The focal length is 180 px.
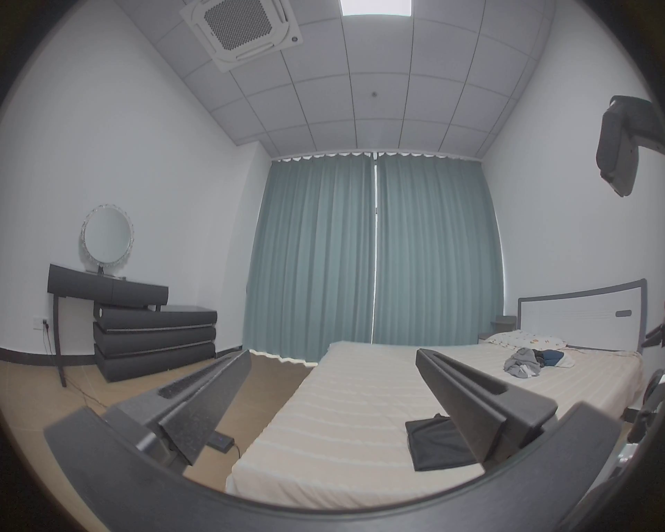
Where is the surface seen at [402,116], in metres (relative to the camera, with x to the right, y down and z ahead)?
(0.853, -1.780, 1.666)

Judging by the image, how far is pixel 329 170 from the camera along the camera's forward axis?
2401 mm

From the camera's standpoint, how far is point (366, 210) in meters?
2.176

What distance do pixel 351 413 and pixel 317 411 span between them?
115 millimetres

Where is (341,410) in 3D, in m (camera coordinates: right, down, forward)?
(0.035, 0.500, 0.519)

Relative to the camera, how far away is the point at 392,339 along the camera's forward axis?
6.061ft

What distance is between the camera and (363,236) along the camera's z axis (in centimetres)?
211.9

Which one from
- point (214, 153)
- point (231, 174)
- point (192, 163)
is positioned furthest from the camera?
point (231, 174)

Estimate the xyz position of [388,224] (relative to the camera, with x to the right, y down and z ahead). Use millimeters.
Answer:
(688, -510, 2096)

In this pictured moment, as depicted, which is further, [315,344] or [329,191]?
[329,191]

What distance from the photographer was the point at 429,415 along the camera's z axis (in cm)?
45.8

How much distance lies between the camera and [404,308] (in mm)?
1893

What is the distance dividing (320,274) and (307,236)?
20.52 inches

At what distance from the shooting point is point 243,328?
2.177 meters

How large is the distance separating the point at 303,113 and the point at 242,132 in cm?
96.2

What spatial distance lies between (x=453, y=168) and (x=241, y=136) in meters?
3.099

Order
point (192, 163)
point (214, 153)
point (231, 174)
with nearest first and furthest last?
point (192, 163) → point (214, 153) → point (231, 174)

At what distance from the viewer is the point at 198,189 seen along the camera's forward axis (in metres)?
1.752

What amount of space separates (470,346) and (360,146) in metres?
2.784

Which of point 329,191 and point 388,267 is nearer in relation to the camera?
point 388,267

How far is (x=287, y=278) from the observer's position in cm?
220.2

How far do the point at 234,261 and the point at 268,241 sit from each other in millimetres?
537

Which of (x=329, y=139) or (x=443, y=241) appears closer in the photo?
(x=443, y=241)
